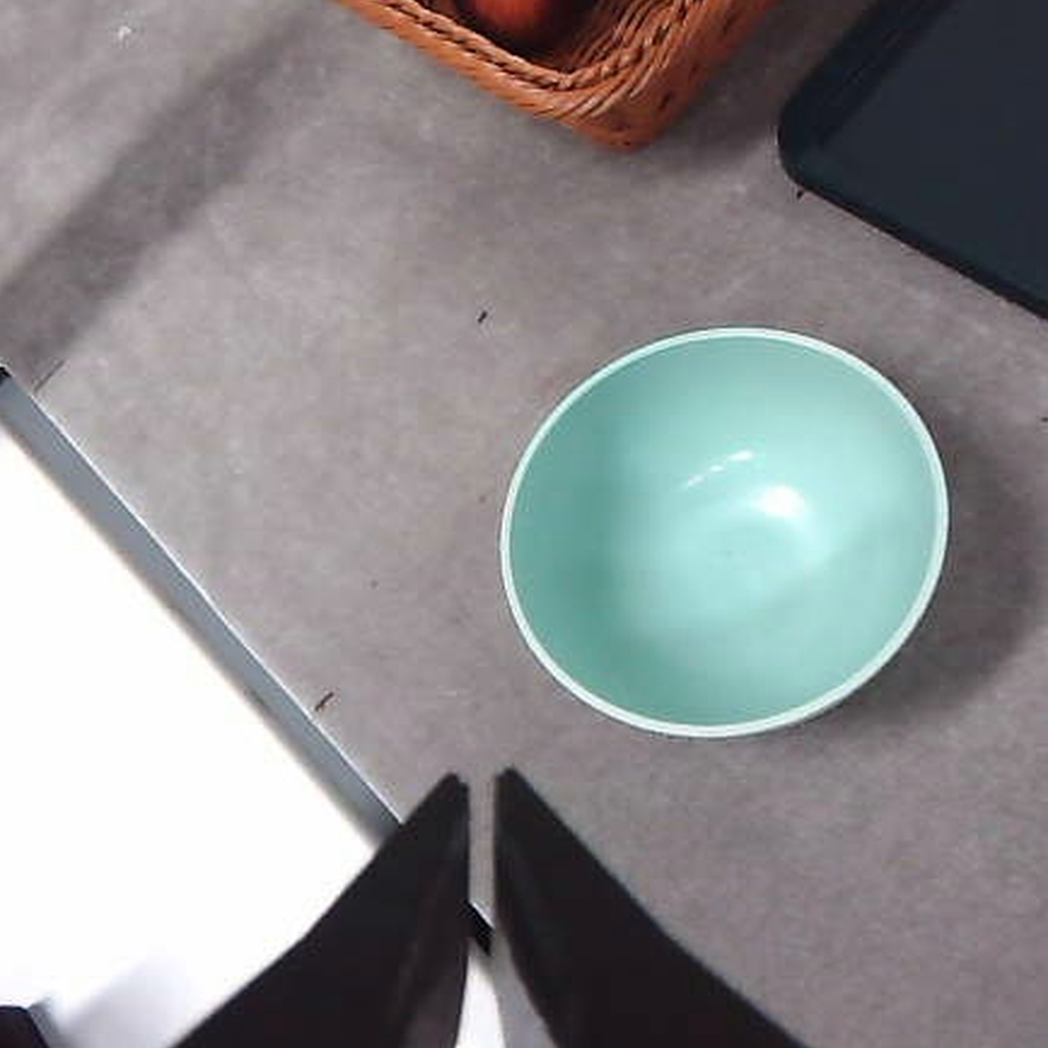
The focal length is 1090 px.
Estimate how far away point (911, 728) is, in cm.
31.0
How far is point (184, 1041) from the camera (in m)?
0.073
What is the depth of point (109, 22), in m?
0.567
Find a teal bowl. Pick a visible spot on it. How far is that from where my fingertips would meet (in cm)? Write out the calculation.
Where the fingertips would meet: pixel (484, 808), depth ~ 12.3 cm
Teal bowl: pixel (725, 527), depth ~ 34.7 cm
Forward = object depth - fingertip depth = 34.7 - 12.3 = 22.4 cm
Right of the fingertips ~ 7.9 cm
Down from the fingertips ~ -3.6 cm
Distance = sqrt(forward**2 + right**2 + down**2) = sqrt(22.4**2 + 7.9**2 + (-3.6)**2) = 24.0 cm
